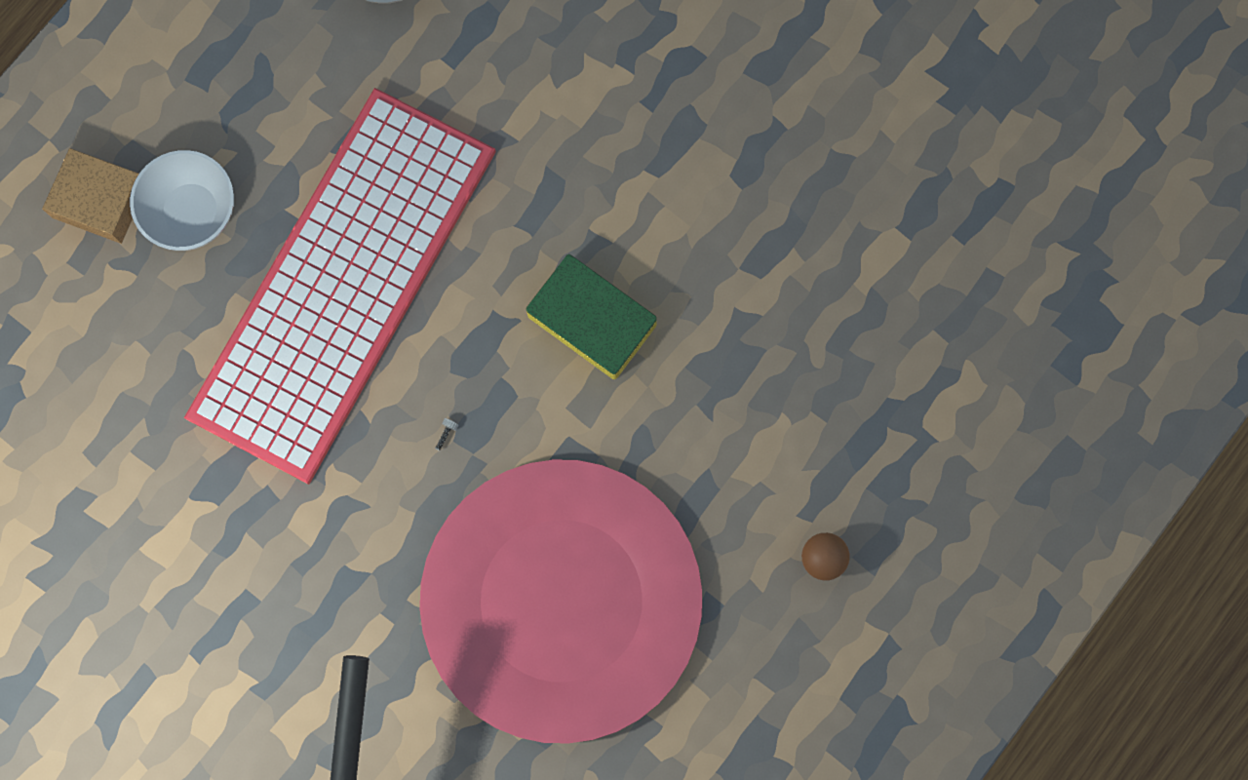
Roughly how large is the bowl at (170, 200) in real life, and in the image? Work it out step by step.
Actual span ≈ 9.3 cm
Opposite edges: (131, 200), (233, 200)
Apparent span = 233 - 131 = 102 px
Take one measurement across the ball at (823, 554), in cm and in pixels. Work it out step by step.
Actual span ≈ 4.1 cm
Opposite edges: (808, 539), (841, 572)
Apparent span = sqrt((841 - 808)^2 + (572 - 539)^2) = 47 px
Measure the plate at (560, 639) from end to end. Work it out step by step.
Actual span ≈ 25.1 cm
Opposite edges: (560, 460), (560, 742)
Apparent span = 742 - 460 = 282 px
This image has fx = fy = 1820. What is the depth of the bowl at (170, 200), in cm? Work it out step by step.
Depth = focal length * actual span / apparent span = 1820 * 9.3 / 102 = 165.9 cm
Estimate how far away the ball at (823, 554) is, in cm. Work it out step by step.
Depth = focal length * actual span / apparent span = 1820 * 4.1 / 47 = 158.8 cm
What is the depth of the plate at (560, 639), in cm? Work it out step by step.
Depth = focal length * actual span / apparent span = 1820 * 25.1 / 282 = 162.0 cm
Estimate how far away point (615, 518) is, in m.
1.647
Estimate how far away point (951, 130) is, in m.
1.721
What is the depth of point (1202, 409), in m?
1.670
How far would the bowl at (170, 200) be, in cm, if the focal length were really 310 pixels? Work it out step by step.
Depth = focal length * actual span / apparent span = 310 * 9.3 / 102 = 28.3 cm
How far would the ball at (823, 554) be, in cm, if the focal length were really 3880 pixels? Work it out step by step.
Depth = focal length * actual span / apparent span = 3880 * 4.1 / 47 = 338.5 cm
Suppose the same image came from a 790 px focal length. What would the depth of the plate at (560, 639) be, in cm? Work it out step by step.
Depth = focal length * actual span / apparent span = 790 * 25.1 / 282 = 70.3 cm
